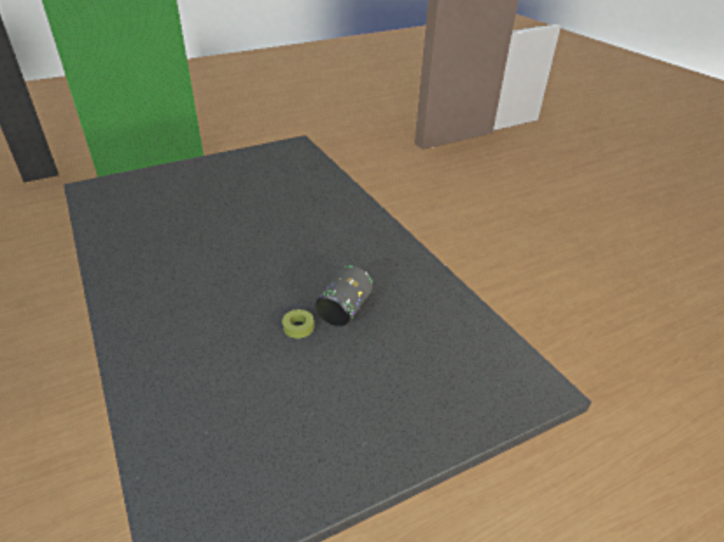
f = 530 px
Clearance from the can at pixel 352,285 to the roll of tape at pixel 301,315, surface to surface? 1.3 centimeters.
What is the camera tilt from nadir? 52°.
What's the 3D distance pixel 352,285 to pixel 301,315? 11.4 centimeters.
